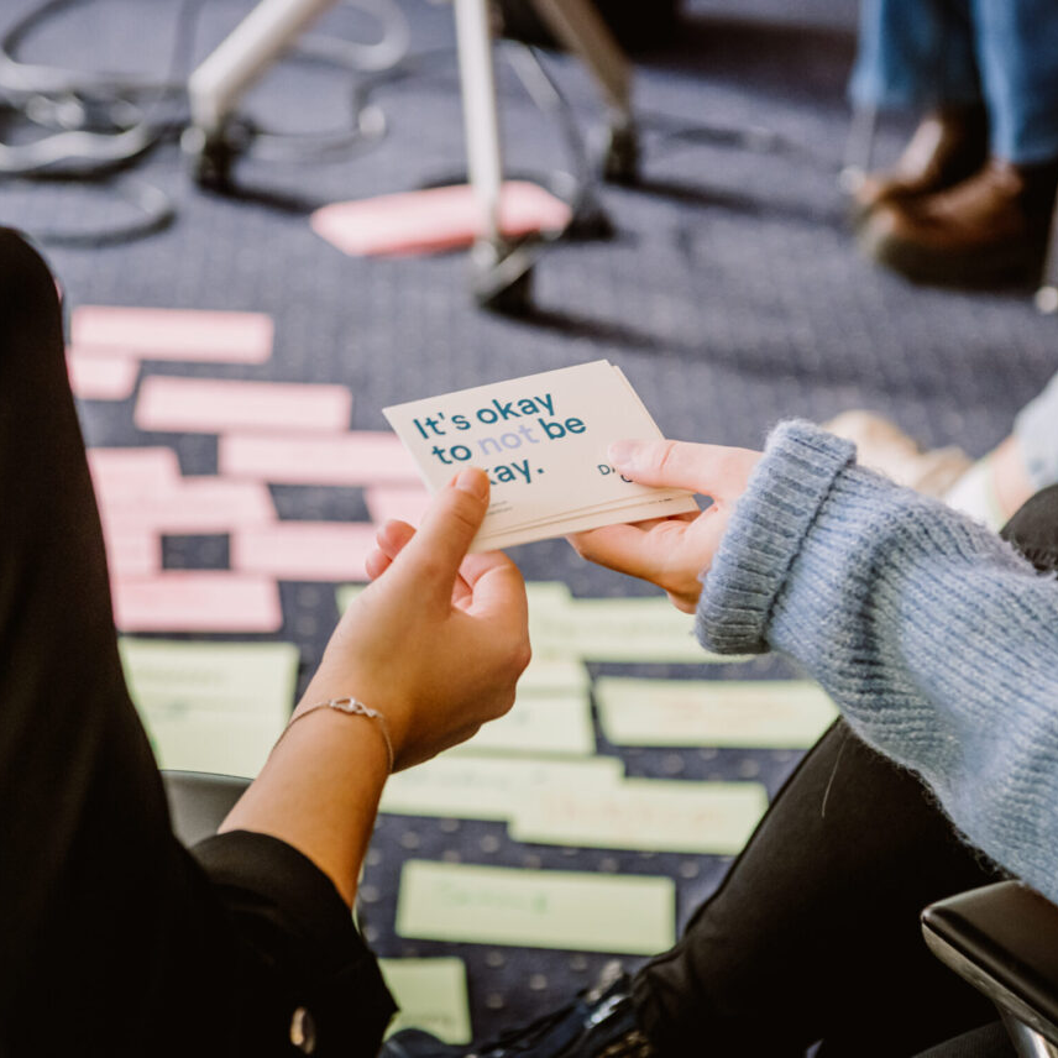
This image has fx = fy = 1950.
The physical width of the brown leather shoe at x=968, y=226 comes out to 10.8 cm.
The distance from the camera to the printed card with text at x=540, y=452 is 86.0 cm.
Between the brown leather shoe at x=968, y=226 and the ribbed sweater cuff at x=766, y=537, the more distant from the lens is the brown leather shoe.
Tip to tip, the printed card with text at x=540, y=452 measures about 14.0 cm.
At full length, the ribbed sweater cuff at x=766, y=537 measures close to 10.2 cm.
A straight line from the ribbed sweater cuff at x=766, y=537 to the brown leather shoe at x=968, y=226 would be 134.0 cm long.
